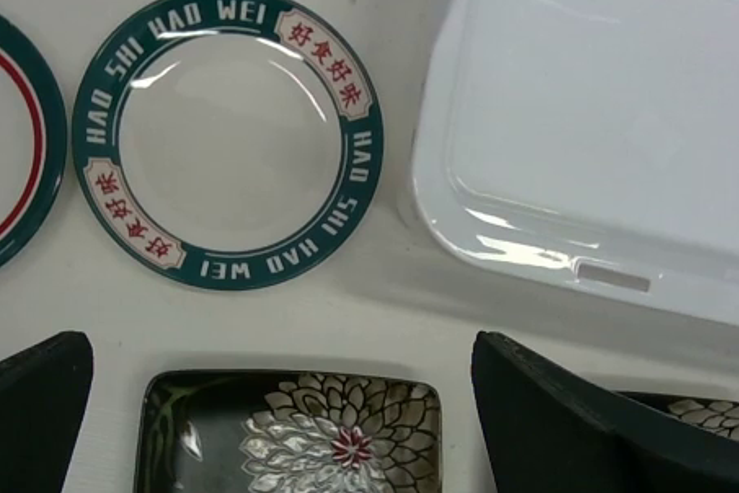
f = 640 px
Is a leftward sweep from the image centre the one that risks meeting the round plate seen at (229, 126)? yes
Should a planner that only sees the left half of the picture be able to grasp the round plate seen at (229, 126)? yes
